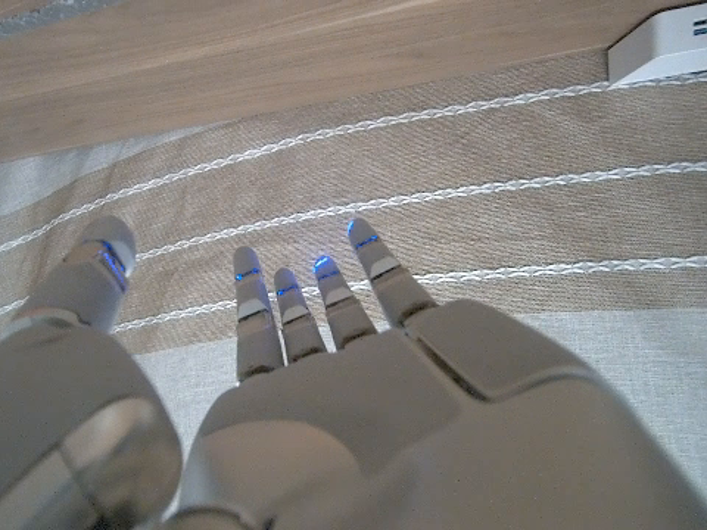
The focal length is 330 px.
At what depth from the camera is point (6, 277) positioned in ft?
1.75

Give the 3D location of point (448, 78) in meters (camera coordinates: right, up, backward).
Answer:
(0.121, 0.227, -0.471)

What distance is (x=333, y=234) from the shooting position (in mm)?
487

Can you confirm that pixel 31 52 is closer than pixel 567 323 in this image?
Yes

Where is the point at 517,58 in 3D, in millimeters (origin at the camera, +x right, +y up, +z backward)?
(195, 233, -450)

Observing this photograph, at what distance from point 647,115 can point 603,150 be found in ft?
0.18

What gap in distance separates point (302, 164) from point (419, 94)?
17.9 cm

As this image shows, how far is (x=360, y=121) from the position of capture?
1.577ft

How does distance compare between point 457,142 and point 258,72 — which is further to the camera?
point 457,142

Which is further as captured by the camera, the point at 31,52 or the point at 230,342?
the point at 230,342

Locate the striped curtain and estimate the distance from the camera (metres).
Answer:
[424,193], 0.475 metres

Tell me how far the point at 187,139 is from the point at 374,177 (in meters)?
0.31

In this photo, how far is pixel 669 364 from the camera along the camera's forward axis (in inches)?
17.82

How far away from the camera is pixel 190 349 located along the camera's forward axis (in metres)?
0.52

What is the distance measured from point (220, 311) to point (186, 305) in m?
0.06

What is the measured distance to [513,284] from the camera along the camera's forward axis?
18.38 inches

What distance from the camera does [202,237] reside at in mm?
508

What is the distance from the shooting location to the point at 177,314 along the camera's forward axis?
0.52 metres
